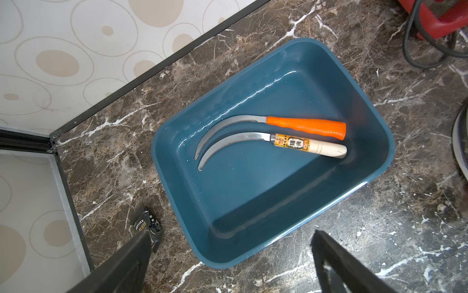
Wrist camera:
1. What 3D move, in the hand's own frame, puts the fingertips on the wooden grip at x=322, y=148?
Right: 6.5 inches, down: 1.9 inches, forward: 7.9 inches
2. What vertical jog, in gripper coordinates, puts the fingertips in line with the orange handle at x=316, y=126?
Down: 0.8 inches
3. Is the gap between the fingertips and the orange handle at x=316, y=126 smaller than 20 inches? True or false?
True
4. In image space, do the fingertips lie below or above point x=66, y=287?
Above
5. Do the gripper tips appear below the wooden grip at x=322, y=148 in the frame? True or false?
True
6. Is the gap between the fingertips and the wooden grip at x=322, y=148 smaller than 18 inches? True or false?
True
